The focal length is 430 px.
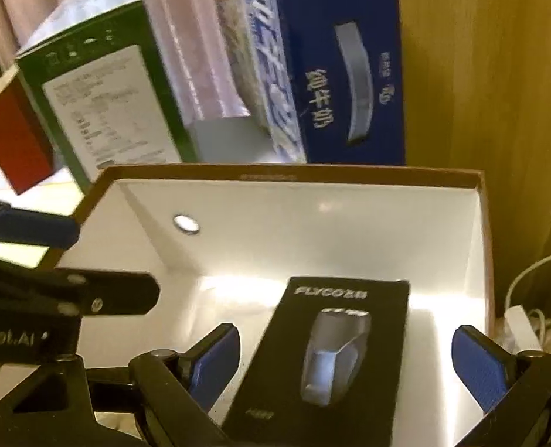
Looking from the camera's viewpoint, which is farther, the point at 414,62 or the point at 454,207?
the point at 414,62

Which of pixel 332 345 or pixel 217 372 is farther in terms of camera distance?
pixel 332 345

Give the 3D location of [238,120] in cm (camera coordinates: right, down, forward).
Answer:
(-4.7, -12.5, 52.7)

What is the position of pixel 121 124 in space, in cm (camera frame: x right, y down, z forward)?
(-14.2, -8.8, 37.5)

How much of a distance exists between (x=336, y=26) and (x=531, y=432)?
0.269 metres

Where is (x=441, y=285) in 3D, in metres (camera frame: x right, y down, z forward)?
(0.110, 0.041, 0.275)

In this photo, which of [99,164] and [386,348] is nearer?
[386,348]

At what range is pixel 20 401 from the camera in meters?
0.070

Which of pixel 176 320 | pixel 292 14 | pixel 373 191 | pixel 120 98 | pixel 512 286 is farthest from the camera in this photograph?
pixel 512 286

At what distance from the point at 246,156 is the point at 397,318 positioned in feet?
0.931

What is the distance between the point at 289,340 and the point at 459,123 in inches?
14.50

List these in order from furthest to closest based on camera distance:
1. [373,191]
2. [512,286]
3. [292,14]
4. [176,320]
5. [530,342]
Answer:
[512,286] → [530,342] → [176,320] → [292,14] → [373,191]

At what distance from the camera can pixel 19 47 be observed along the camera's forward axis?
1361 mm

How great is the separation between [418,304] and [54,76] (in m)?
0.344

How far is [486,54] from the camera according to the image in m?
0.408

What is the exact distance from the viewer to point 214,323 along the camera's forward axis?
1.050 ft

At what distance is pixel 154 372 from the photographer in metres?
0.086

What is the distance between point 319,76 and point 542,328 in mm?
529

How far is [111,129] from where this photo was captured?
376mm

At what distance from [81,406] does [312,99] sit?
10.49 inches

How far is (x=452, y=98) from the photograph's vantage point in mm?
454

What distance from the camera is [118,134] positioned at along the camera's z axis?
381 mm

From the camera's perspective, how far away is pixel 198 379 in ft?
0.335
